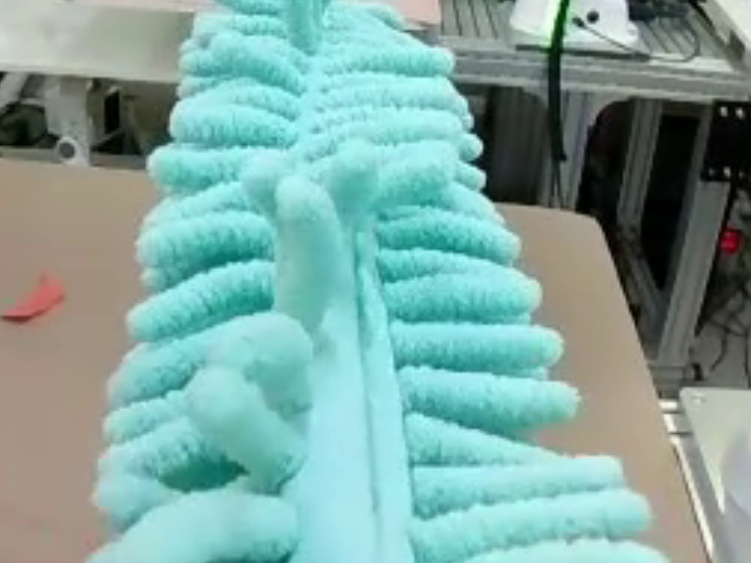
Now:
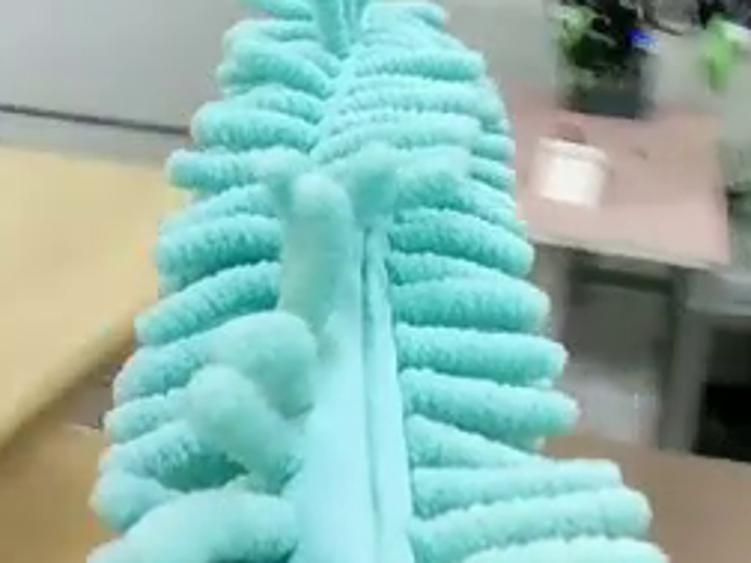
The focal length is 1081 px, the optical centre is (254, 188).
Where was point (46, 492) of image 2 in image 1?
out of view
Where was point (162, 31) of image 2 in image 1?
out of view
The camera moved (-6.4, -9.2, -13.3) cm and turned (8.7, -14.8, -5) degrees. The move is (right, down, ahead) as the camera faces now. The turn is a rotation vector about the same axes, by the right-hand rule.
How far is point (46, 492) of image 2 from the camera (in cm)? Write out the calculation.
Same point in image 1: out of view, so can't triangulate
Estimated depth: about 58.5 cm
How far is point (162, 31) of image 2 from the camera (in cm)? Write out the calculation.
Same point in image 1: out of view, so can't triangulate
Estimated depth: about 283.9 cm
